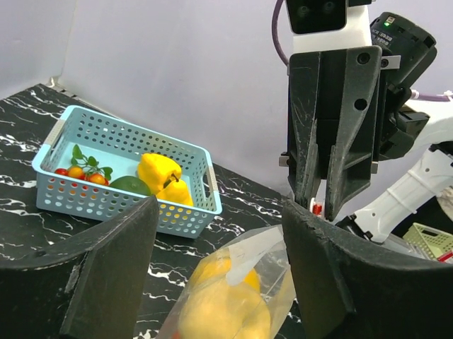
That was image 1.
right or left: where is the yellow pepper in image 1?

left

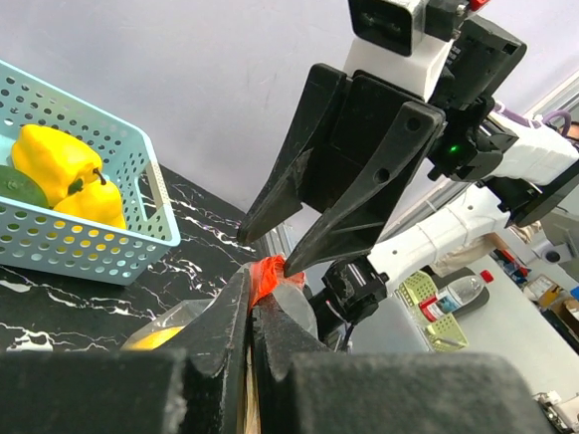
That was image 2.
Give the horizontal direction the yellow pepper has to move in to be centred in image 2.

right

